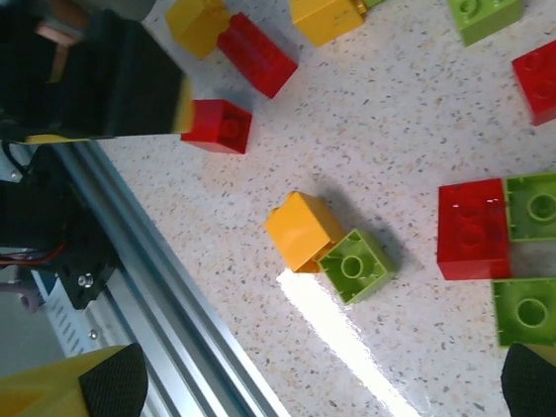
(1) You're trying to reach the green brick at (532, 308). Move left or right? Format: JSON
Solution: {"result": "right"}
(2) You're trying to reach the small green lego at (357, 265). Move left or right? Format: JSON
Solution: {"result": "right"}
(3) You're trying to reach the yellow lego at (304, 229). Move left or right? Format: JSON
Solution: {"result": "left"}
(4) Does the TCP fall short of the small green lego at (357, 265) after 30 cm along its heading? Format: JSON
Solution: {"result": false}
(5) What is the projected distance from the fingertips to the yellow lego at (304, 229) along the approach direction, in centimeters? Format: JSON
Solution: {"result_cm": 13.3}
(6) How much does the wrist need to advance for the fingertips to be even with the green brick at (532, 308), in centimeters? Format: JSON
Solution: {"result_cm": 7.3}
